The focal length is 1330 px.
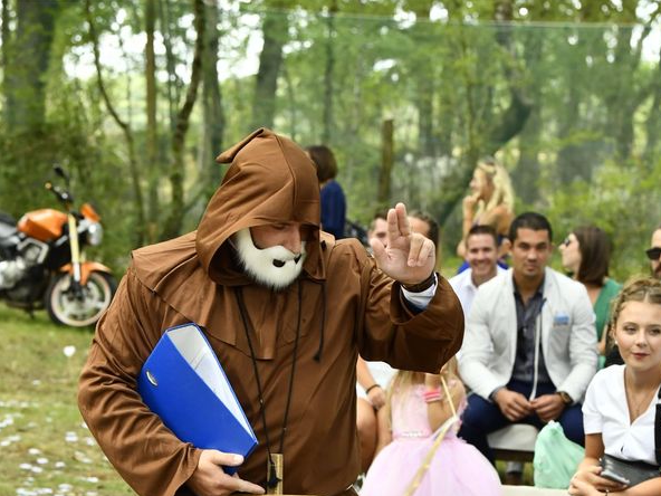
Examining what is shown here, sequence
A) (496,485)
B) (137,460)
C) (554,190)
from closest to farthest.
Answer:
(137,460), (496,485), (554,190)

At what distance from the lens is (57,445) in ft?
26.8

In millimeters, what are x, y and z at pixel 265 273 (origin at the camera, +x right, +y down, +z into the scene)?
(-180, 69, 3659)

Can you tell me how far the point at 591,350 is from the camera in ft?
22.3

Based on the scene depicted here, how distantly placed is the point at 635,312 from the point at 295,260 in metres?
1.97

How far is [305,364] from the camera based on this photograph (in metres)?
3.70

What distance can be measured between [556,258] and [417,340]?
9376 mm

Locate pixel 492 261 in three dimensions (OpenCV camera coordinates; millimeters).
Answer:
(927, 80, 7570)

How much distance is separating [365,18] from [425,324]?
10576 millimetres

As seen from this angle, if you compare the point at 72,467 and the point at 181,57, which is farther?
the point at 181,57

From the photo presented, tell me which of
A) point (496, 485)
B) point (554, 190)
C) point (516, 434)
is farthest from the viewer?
point (554, 190)

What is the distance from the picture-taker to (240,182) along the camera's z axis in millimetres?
3666

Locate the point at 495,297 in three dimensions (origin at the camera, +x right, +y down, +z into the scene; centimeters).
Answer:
(86, 26, 694)

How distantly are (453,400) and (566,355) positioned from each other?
1.04m

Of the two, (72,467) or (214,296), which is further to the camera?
(72,467)

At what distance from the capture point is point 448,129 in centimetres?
1387

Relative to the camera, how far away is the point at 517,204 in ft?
44.0

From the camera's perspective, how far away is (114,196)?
1390 cm

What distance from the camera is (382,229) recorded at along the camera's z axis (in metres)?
7.92

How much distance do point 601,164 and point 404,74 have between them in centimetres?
224

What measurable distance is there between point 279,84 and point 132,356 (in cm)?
1046

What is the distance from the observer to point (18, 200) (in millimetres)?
13869

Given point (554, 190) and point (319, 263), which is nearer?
point (319, 263)
